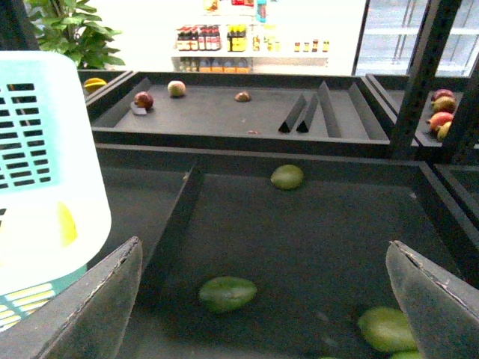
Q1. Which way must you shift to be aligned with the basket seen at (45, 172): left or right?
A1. left

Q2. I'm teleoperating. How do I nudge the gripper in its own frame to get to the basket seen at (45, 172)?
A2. 27.2 cm to the left, 11.8 cm down and 27.6 cm forward

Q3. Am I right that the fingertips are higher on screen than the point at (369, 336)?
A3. yes

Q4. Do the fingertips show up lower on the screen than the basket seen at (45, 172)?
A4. yes

